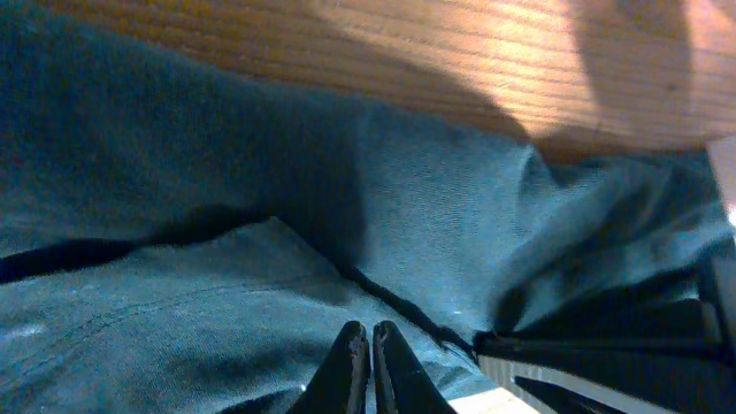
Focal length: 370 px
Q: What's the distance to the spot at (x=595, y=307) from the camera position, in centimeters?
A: 16.9
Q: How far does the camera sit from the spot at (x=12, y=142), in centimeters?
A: 7.2
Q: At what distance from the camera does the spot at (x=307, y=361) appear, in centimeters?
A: 12.3
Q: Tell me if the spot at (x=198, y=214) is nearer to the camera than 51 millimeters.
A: No.
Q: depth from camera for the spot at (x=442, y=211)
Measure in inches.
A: 4.7
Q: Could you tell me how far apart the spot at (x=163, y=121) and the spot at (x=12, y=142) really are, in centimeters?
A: 2.7
